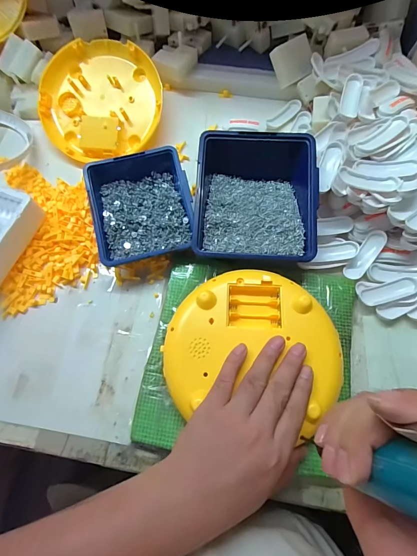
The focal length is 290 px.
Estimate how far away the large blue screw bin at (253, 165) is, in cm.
37.6
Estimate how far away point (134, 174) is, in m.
0.355
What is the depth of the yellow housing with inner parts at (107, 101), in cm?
45.7
